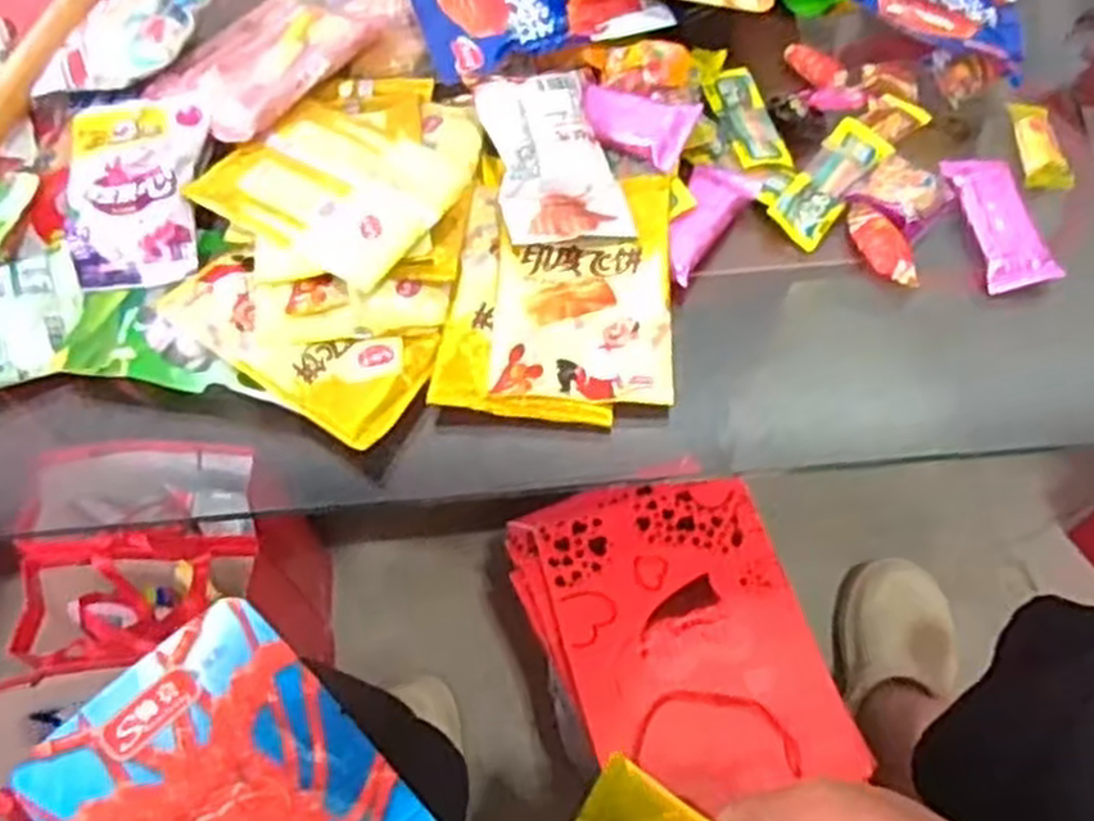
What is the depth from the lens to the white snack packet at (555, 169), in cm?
57.7
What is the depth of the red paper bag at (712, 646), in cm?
76.8
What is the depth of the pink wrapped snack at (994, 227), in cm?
59.5
